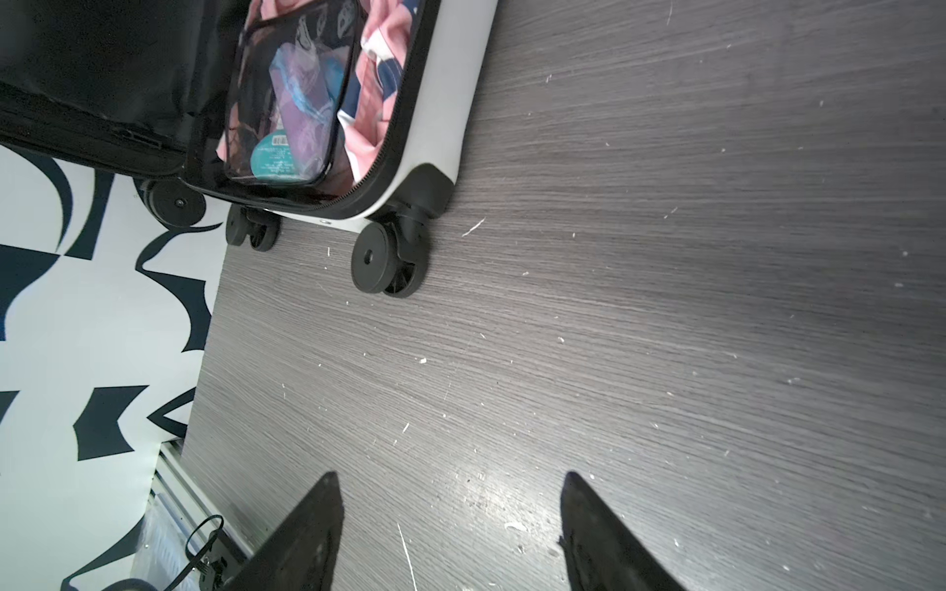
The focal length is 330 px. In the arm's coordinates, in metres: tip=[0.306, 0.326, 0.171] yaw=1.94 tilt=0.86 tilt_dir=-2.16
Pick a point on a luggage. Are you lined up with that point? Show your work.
Luggage: at (445, 102)
Spot straight below the gripper: (581, 418)
Offset right in the picture ≈ -0.066 m
Offset up in the picture ≈ 0.213 m
Picture right, in the arm's axes = (cos(yaw), sin(yaw)) = (cos(1.94), sin(1.94)) = (-0.361, 0.933)
Picture up, in the arm's axes = (-sin(yaw), cos(yaw)) = (-0.933, -0.361)
Move = offset right · picture right + offset up · picture up = -0.066 · (-0.361, 0.933) + 0.213 · (-0.933, -0.361) = (-0.175, -0.138) m
Goal = tip + move = (0.306, 0.326) + (-0.175, -0.138) = (0.131, 0.188) m
Length of the move = √((-0.175)² + (-0.138)²) = 0.223 m
Lined up (within 0.02 m)? 0.223 ≥ 0.02, so no
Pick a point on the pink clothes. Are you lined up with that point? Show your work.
Pink clothes: at (376, 102)
Spot straight below the gripper: (581, 418)
Offset right in the picture ≈ -0.090 m
Offset up in the picture ≈ 0.194 m
Picture right, in the arm's axes = (cos(yaw), sin(yaw)) = (cos(1.94), sin(1.94)) = (-0.361, 0.933)
Picture up, in the arm's axes = (-sin(yaw), cos(yaw)) = (-0.933, -0.361)
Move = offset right · picture right + offset up · picture up = -0.090 · (-0.361, 0.933) + 0.194 · (-0.933, -0.361) = (-0.149, -0.154) m
Goal = tip + move = (0.306, 0.326) + (-0.149, -0.154) = (0.157, 0.172) m
Length of the move = √((-0.149)² + (-0.154)²) = 0.214 m
Lined up (within 0.02 m)? 0.214 ≥ 0.02, so no
